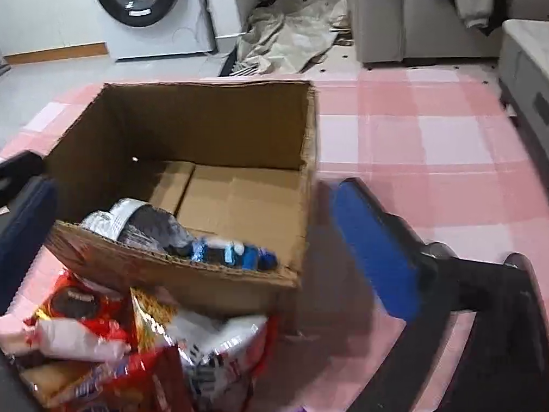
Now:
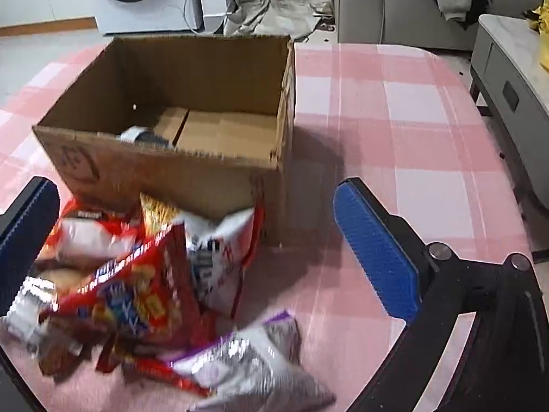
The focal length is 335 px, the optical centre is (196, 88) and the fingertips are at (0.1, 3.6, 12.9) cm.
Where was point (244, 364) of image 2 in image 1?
out of view
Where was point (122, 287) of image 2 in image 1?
[105, 410]
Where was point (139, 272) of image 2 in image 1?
[125, 397]
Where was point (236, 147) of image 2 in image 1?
[249, 219]
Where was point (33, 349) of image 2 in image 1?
out of view
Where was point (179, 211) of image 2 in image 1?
[176, 311]
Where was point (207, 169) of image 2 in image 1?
[207, 282]
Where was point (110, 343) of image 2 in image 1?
out of view
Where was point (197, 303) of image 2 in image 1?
out of view
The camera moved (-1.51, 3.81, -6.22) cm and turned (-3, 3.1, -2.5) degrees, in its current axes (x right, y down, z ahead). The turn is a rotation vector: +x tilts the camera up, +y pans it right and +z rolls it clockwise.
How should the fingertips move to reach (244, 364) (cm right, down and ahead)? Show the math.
Match in image 1: out of view, so can't triangulate
Depth ≈ 14.7 cm
Right of the camera ≈ 2.9 cm
Down from the camera ≈ 16.4 cm
Offset = (right, down, depth) − fingertips = (2.9, 16.4, 14.7) − (0.1, 3.6, 12.9) = (2.8, 12.8, 1.8) cm
Between the fingers? no
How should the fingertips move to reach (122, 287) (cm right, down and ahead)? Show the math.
Match in image 1: (105, 410)
Lens distortion: too large to triangulate
Depth ≈ 17.4 cm
Right of the camera ≈ -4.5 cm
Down from the camera ≈ 12.1 cm
Offset = (right, down, depth) − fingertips = (-4.5, 12.1, 17.4) − (0.1, 3.6, 12.9) = (-4.6, 8.5, 4.5) cm
Between the fingers? no
